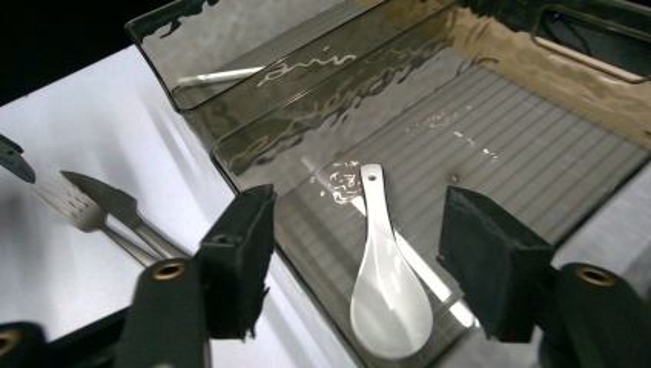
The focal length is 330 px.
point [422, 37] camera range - 11 inches
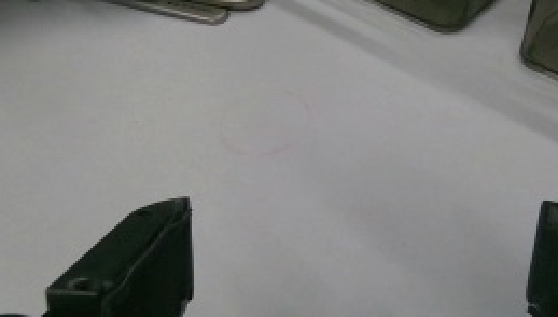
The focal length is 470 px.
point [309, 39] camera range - 9 inches
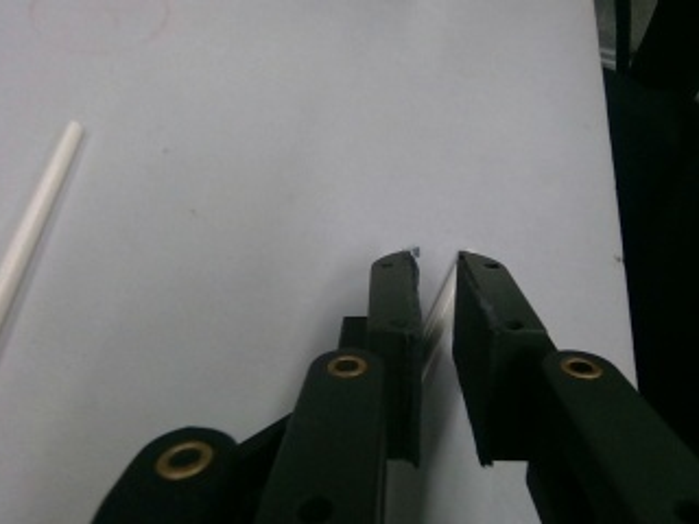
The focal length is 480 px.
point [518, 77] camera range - 6 inches
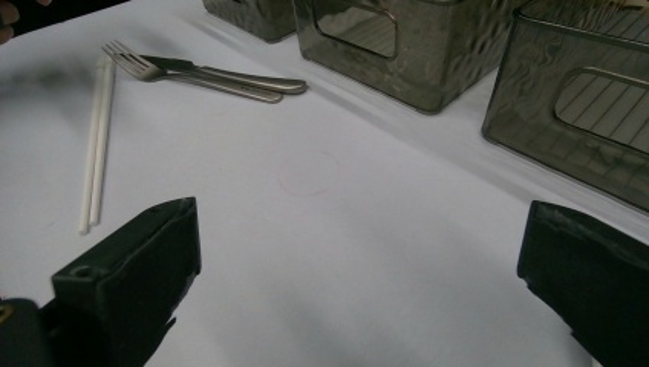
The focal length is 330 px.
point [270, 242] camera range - 7 inches
